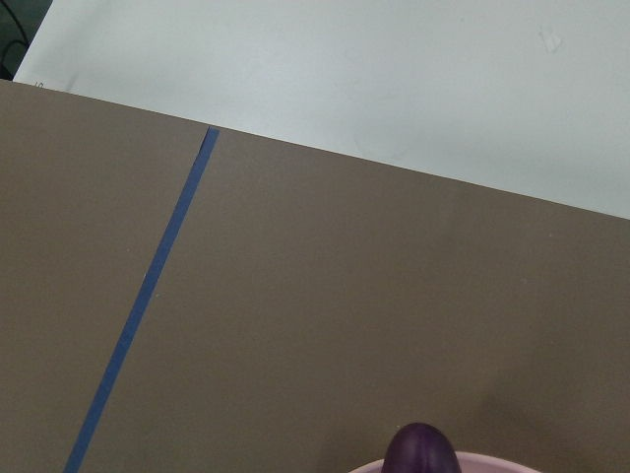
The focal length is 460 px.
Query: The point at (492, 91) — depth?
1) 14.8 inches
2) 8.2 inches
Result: 1
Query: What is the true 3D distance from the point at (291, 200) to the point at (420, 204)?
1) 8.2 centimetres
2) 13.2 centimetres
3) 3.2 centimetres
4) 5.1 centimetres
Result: 1
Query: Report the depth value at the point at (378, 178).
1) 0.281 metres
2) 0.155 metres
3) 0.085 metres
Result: 1
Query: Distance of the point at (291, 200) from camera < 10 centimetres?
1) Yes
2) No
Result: 2
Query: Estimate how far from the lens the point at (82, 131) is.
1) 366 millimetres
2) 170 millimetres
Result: 1
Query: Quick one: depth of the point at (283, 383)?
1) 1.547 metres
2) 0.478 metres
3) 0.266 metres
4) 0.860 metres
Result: 3
